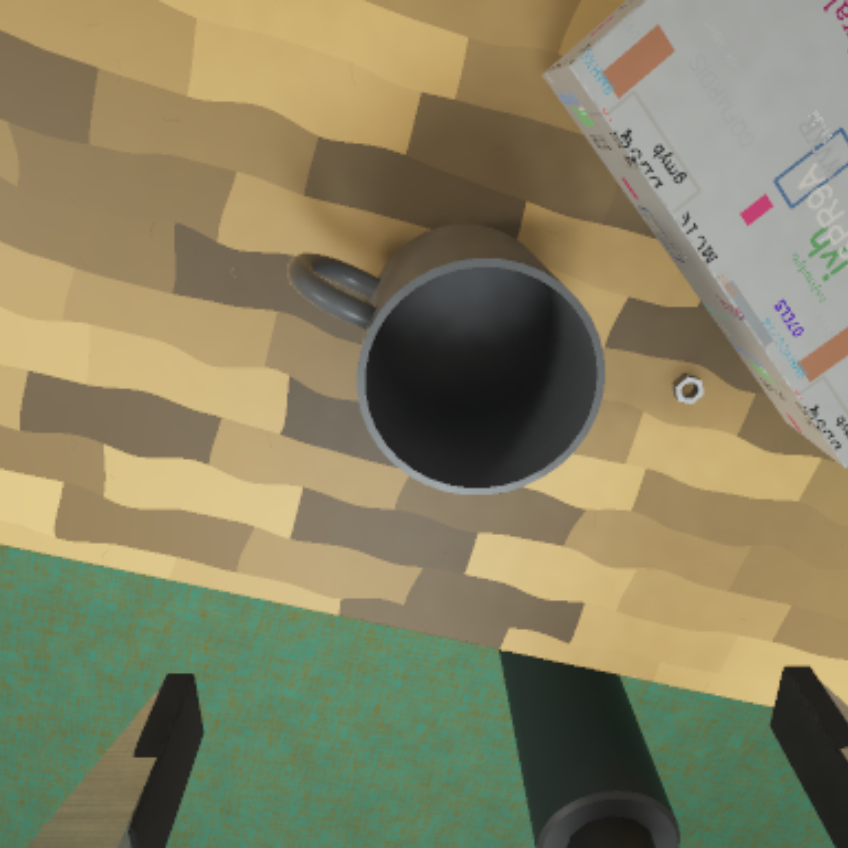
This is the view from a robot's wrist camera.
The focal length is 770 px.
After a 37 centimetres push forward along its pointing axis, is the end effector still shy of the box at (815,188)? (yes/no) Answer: No.
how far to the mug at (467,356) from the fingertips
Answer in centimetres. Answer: 24.6 centimetres.
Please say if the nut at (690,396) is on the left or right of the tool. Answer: Right.
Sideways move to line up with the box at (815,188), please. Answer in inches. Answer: 5.5 inches right.
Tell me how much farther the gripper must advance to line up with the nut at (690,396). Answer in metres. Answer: 0.247 metres.
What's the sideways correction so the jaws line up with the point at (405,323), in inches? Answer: 0.8 inches left.
